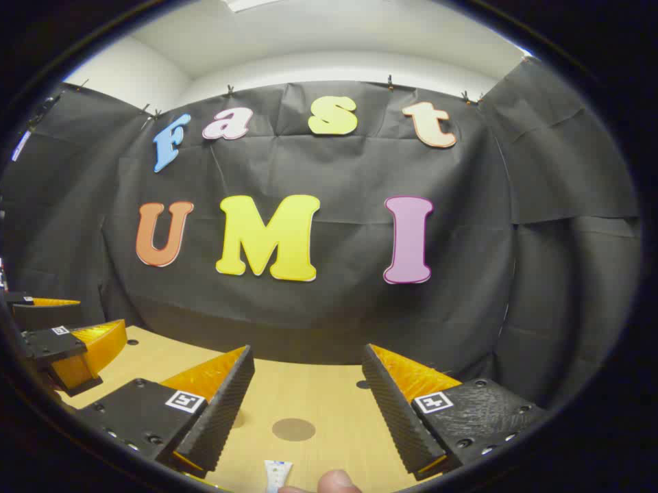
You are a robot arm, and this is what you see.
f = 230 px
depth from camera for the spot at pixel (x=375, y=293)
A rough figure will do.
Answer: 26 inches
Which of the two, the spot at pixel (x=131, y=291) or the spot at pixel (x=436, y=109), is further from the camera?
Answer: the spot at pixel (x=436, y=109)
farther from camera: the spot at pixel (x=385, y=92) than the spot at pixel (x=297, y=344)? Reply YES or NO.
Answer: YES
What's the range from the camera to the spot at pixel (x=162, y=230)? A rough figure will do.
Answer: 26 inches
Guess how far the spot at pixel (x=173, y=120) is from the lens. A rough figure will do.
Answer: 30 inches
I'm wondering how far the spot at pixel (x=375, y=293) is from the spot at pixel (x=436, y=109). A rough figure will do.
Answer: 39 inches
